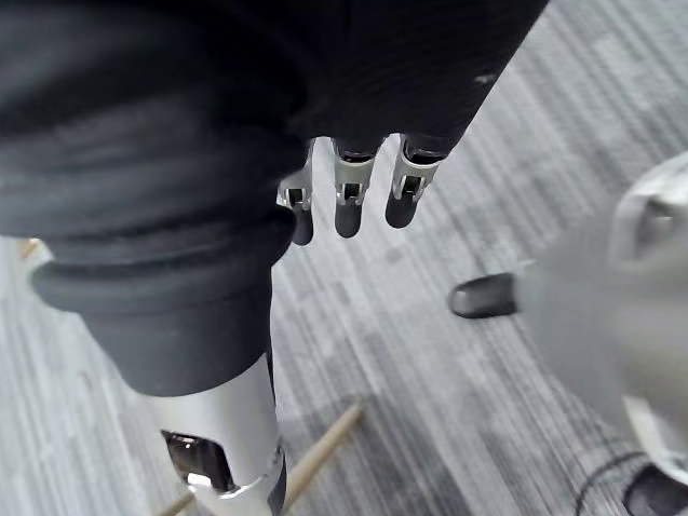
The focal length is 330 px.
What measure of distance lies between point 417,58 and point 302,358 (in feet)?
2.122

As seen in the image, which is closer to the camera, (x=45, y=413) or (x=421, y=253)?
(x=421, y=253)

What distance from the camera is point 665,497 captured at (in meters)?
0.440

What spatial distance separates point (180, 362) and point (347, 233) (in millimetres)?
144

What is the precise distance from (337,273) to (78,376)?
32.58 inches

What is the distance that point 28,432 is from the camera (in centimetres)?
93.6

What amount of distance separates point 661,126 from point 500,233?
10.77 inches

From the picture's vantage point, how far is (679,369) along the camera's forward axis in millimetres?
118

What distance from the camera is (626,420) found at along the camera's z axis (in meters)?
0.138

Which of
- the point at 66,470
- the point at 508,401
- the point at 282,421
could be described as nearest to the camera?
the point at 508,401

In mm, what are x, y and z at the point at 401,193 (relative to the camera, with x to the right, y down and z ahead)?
(28, -31, 161)

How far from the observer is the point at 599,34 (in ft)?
1.791

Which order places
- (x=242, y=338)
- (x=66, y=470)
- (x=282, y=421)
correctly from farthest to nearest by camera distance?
(x=66, y=470) → (x=282, y=421) → (x=242, y=338)

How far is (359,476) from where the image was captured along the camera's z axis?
1.937 ft

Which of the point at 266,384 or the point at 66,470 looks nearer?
the point at 266,384

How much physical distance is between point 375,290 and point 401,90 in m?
0.558

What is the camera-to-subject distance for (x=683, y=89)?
0.501m

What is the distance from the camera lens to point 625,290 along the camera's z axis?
136 millimetres

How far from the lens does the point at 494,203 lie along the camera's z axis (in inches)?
22.32

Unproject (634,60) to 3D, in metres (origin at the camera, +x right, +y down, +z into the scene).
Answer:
(0.457, -0.310, 0.527)

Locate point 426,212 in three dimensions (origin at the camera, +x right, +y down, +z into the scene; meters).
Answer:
(0.148, -0.083, 0.600)

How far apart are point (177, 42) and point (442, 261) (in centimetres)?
57.9
